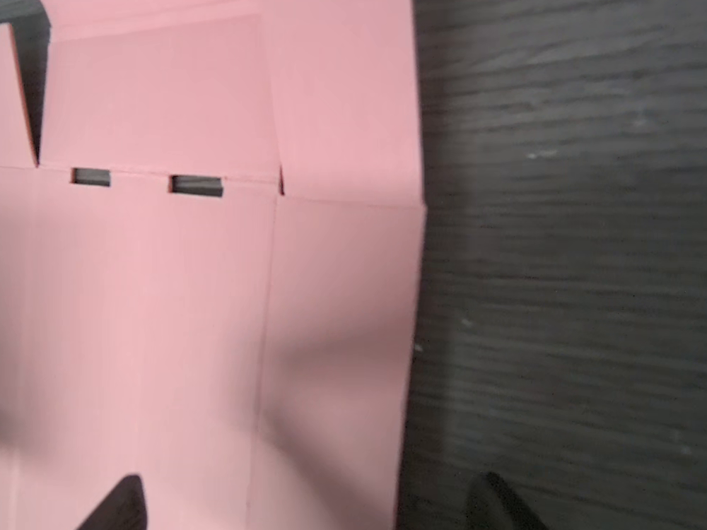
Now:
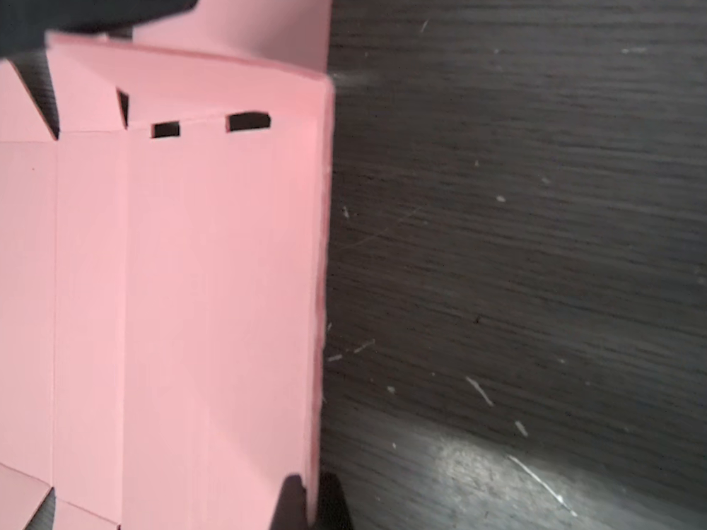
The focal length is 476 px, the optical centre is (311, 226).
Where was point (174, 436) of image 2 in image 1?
out of view
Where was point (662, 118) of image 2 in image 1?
[592, 235]
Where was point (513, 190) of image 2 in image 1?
[431, 336]
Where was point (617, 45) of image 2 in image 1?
[522, 149]
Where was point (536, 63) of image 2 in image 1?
[433, 179]
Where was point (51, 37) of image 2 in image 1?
moved
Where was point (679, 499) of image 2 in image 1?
out of view
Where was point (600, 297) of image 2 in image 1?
[559, 474]
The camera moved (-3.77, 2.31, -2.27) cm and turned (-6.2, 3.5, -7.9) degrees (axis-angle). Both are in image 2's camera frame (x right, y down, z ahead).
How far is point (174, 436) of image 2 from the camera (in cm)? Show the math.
Match in image 1: out of view, so can't triangulate
Depth ≈ 14.1 cm
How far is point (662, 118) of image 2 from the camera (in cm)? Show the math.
Match in image 1: (592, 235)
Lens distortion: small
Corrected for the turn = (592, 235) rotated by (6.2, -3.5, 7.9) degrees = (554, 219)
Disparity in x = 554 − 662 = -108 px
Pixels from centre = 554 − 311 = 243 px
Depth = (focal length × move right − pixels from centre × move ahead) ÷ disparity = (476 × (-3.77) − 243 × (-2.27)) ÷ (-108) = (-1794.52 − (-551.61)) ÷ (-108) = -1242.91 ÷ (-108) = 11.5 cm
